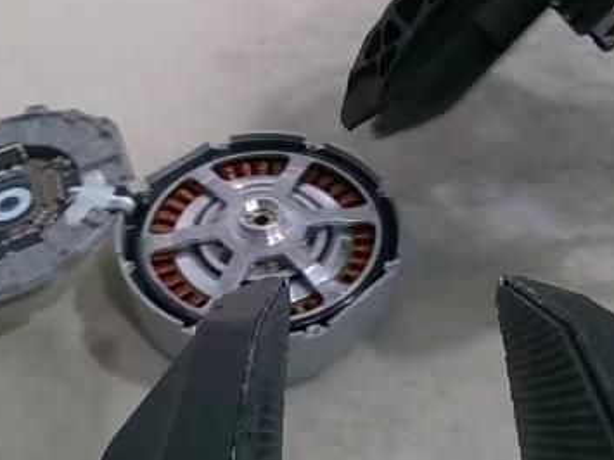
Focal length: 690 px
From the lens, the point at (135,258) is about 22.0 cm away.
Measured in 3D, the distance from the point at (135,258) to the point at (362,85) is 10.0 cm.
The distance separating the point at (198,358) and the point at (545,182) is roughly 22.8 cm.
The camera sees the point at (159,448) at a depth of 6.7 cm.
